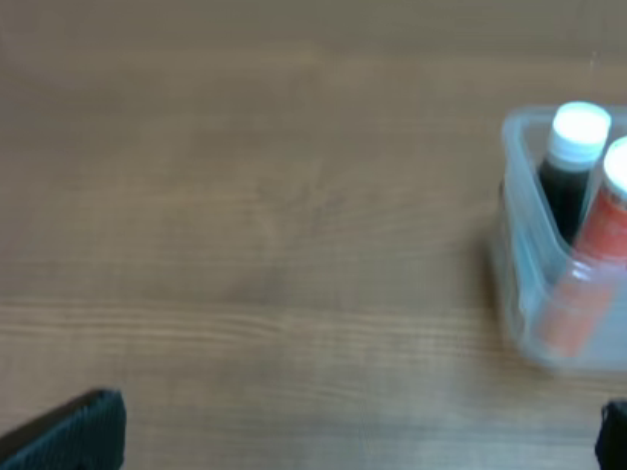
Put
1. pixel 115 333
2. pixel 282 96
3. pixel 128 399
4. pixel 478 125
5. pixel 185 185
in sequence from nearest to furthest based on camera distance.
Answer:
pixel 128 399 → pixel 115 333 → pixel 185 185 → pixel 478 125 → pixel 282 96

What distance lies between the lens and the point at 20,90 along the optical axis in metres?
0.55

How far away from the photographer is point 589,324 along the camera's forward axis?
23.8 cm

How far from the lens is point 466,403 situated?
27.2 centimetres

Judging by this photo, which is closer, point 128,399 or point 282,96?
point 128,399

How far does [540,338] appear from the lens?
263 mm

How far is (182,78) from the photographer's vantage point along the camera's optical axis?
553mm

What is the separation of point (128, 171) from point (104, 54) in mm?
241

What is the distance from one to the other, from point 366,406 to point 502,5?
470mm

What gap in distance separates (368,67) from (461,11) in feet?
0.40

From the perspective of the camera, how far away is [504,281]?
327 mm

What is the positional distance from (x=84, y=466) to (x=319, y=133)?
40.5 cm

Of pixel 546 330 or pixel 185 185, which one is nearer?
pixel 546 330

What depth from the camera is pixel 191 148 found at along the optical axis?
460 mm

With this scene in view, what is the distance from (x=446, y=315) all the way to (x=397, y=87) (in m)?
0.29

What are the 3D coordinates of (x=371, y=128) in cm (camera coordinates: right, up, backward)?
(5.6, 10.0, -46.9)

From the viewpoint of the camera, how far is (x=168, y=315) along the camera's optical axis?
329mm

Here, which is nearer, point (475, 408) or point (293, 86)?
point (475, 408)

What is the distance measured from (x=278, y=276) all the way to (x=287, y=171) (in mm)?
116

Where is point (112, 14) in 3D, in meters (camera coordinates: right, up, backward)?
(-0.228, 0.251, -0.590)

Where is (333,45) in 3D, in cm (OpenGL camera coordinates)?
(2.5, 22.3, -58.6)

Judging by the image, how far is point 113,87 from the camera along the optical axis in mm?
545

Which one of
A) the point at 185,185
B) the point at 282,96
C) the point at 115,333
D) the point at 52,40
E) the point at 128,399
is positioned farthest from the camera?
the point at 52,40
